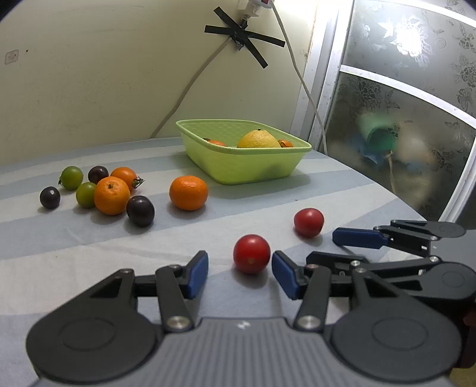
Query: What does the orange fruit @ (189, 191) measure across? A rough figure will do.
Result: 4 centimeters
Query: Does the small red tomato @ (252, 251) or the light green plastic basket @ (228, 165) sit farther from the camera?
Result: The light green plastic basket
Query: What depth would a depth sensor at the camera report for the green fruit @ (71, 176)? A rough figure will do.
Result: 20 centimeters
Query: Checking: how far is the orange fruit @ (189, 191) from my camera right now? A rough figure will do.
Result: 20 centimeters
